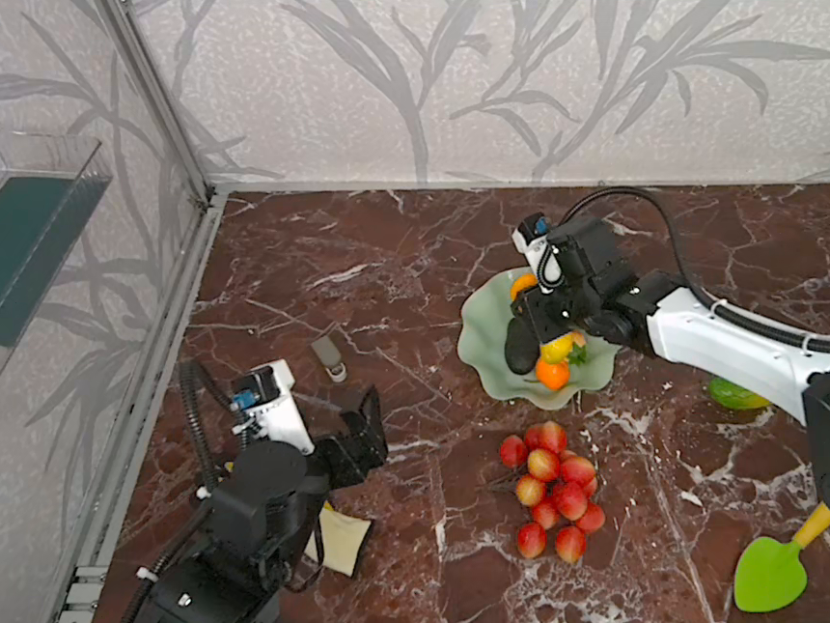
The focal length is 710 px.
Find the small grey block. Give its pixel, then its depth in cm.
(329, 355), 98.6 cm
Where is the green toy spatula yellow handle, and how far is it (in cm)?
(770, 576), 83.4 cm
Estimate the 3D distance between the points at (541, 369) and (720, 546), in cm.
30.7
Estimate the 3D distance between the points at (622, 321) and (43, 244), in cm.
55.6
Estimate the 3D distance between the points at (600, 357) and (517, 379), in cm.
11.9
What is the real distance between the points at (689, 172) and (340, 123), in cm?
61.4
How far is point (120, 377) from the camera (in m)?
1.034
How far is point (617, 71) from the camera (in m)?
1.108
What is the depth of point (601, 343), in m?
1.000
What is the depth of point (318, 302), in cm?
108.8
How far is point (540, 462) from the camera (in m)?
0.826
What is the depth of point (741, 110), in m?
1.173
